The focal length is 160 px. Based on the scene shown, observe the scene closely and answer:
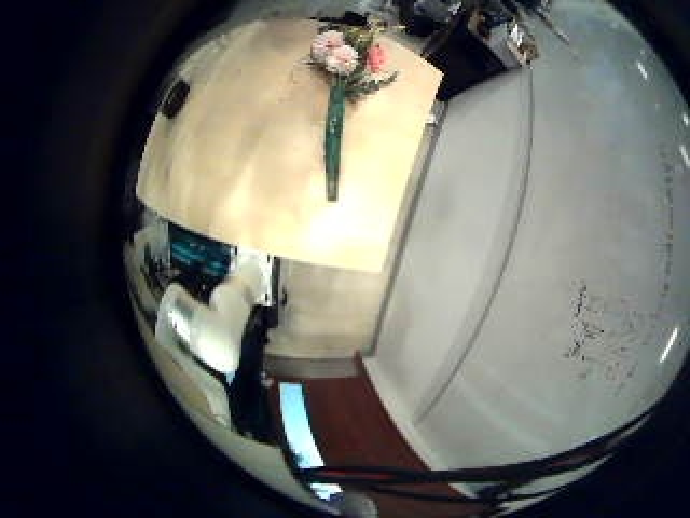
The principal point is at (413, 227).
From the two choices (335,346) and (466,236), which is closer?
(466,236)

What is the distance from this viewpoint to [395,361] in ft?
3.31

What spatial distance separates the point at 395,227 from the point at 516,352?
3.614ft

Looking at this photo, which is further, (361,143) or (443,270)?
(443,270)

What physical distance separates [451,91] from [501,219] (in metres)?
1.23

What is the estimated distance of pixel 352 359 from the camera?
3.959 ft

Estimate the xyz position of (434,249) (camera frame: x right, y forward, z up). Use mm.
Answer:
(127, 997, -132)

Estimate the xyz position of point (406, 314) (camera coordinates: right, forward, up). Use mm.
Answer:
(-54, 1064, -609)

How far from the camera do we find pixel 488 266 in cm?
67.0

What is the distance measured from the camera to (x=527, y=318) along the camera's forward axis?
0.47 m

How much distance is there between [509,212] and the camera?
64.2 centimetres

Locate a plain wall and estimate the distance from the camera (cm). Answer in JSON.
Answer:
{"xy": [518, 260], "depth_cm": 56.3}

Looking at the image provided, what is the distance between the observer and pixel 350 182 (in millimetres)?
392

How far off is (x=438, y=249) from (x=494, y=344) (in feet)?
1.93

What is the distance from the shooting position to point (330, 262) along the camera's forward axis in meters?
0.40

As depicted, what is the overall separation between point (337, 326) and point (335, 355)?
367 mm

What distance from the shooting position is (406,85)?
40.5 cm

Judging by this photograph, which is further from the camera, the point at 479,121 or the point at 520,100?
the point at 479,121
